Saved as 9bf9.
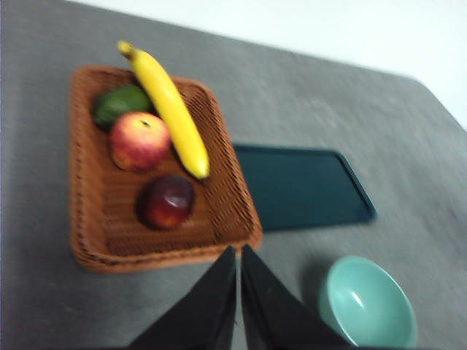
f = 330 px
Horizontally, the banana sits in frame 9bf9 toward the left.
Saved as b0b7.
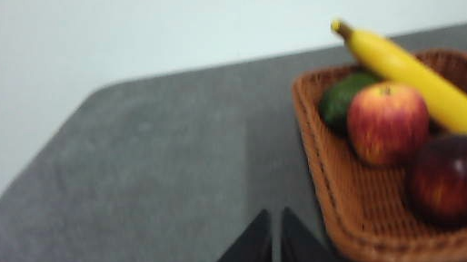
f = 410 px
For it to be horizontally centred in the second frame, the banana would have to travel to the left.
